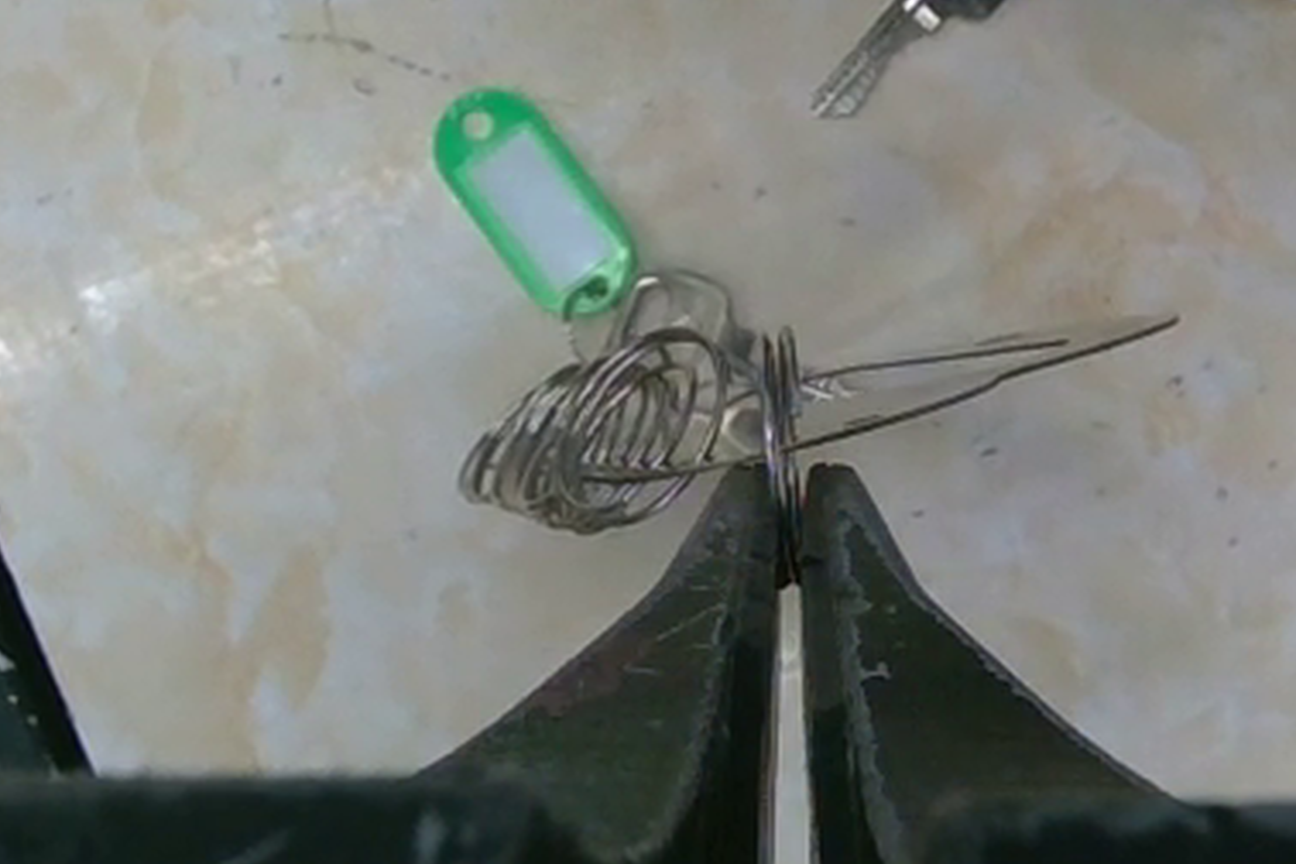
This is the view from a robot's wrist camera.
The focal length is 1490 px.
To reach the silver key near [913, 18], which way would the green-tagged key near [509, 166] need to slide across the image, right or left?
Right.

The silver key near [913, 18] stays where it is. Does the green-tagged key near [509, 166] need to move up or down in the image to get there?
Up.

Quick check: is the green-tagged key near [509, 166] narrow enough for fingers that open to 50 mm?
Yes.

